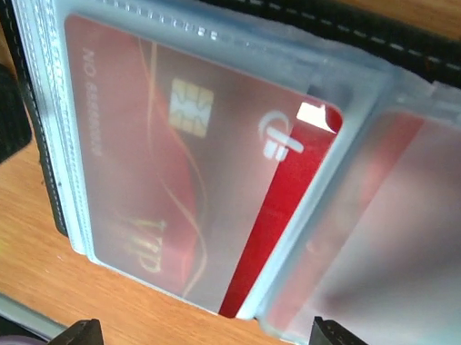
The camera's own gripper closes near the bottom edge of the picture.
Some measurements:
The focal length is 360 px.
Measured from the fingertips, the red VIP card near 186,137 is 5.4 centimetres away.
